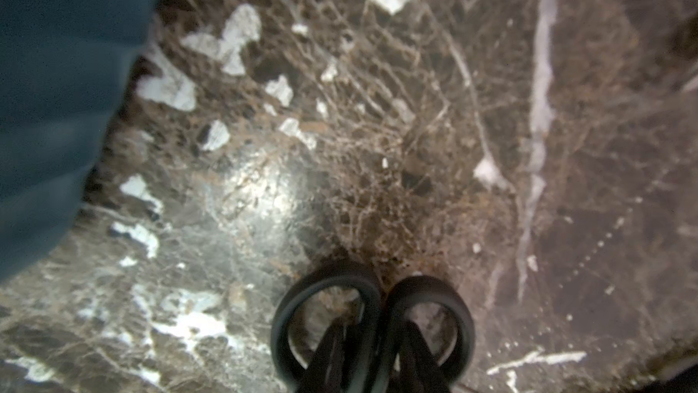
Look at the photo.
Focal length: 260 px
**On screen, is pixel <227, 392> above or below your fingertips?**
Below.

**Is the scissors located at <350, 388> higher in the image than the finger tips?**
No.

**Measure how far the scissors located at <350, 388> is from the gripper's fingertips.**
0.6 inches.

